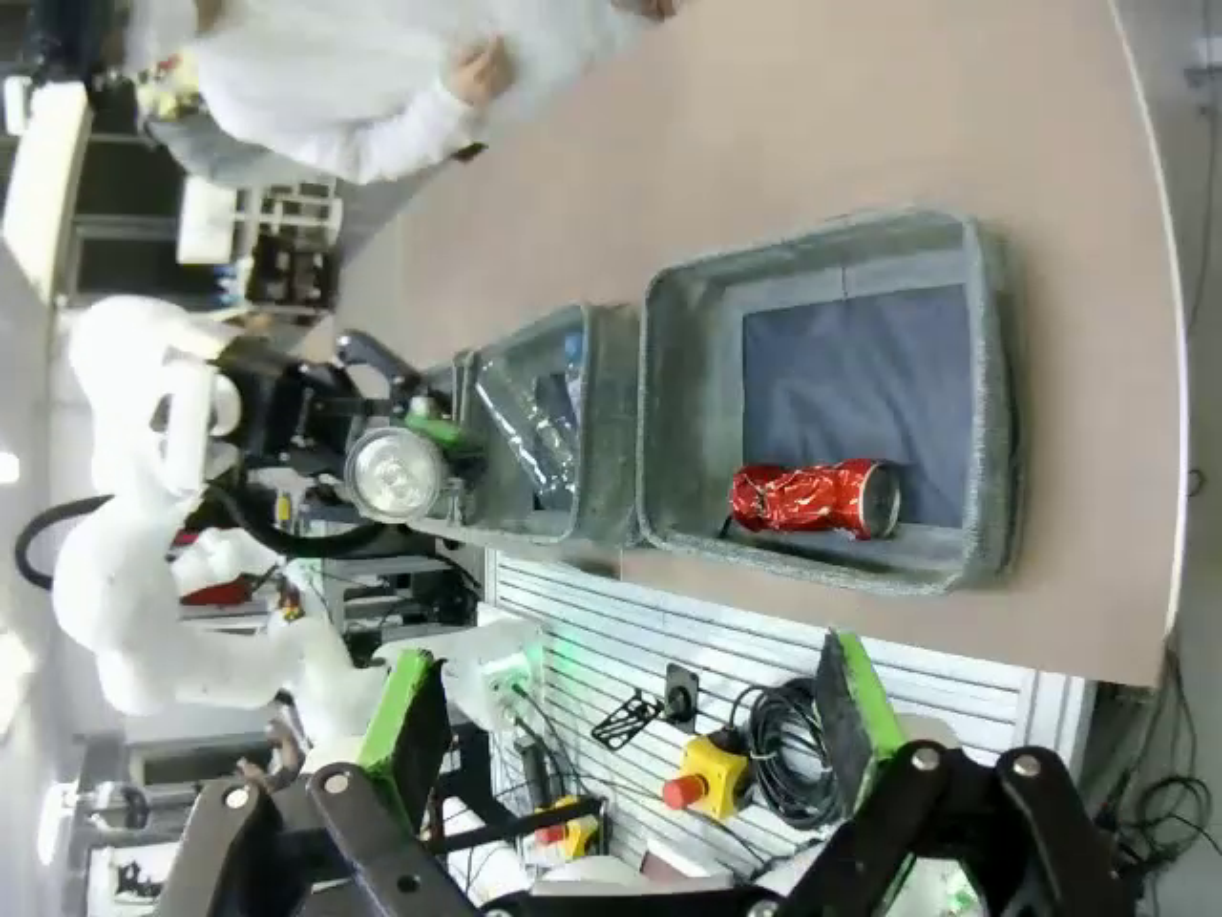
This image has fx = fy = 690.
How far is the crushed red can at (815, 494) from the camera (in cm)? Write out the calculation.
True span ~ 4.3 cm
Edge pixels: (815, 467), (815, 530)
Span in pixels = 530 - 467 = 63 px
Depth = focal length * true span / span in pixels = 690 * 4.3 / 63 = 47.1 cm
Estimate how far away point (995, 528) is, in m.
0.35
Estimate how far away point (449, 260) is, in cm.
107.3
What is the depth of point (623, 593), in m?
0.95
